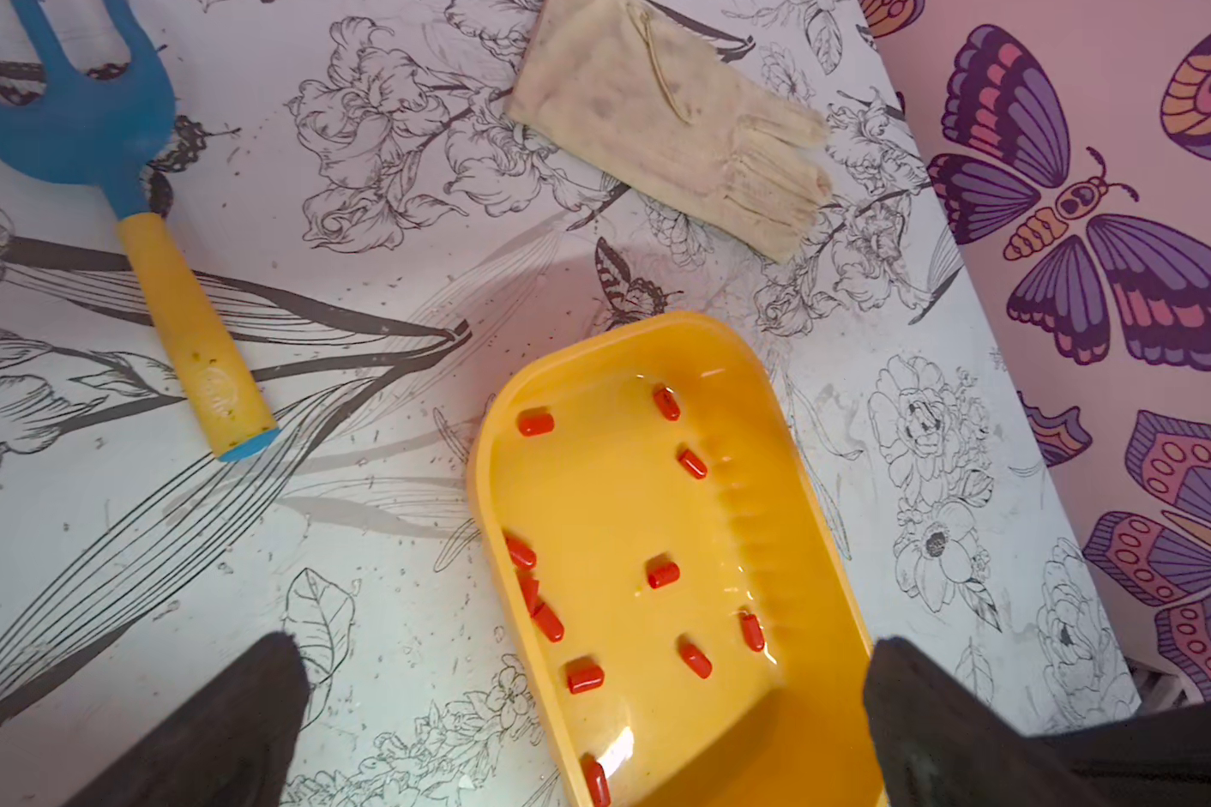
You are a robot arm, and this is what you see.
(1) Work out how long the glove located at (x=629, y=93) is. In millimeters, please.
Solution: 239
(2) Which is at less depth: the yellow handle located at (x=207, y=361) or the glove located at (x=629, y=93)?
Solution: yellow handle
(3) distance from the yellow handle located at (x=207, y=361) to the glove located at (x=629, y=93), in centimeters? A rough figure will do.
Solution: 29
